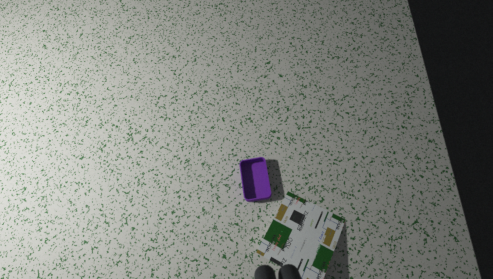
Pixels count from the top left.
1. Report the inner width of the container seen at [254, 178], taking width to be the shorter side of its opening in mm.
roughly 38 millimetres
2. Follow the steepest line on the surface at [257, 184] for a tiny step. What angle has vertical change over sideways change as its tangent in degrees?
roughly 0°
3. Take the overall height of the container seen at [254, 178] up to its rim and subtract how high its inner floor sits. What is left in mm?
roughly 12 millimetres
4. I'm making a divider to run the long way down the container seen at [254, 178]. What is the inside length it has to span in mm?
roughly 60 millimetres
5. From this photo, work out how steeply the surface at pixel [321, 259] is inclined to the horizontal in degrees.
roughly 15°
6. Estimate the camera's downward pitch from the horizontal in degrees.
roughly 67°
